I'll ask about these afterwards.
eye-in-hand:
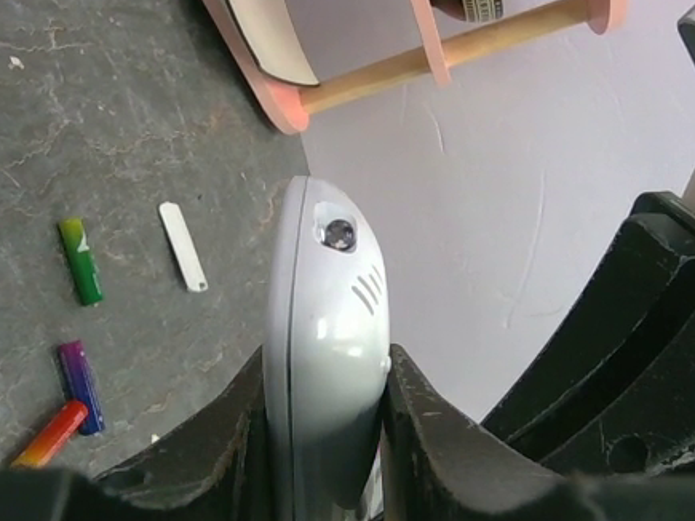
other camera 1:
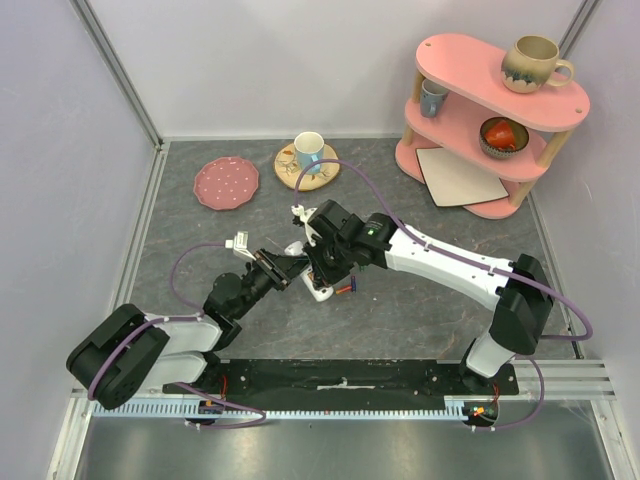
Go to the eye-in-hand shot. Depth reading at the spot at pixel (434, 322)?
31.5 inches.
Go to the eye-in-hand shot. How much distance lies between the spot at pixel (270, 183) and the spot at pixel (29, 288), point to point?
14.9 inches.
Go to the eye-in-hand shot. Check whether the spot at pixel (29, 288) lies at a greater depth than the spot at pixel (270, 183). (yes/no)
No.
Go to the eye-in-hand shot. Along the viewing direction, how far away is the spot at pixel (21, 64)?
12.2 inches.
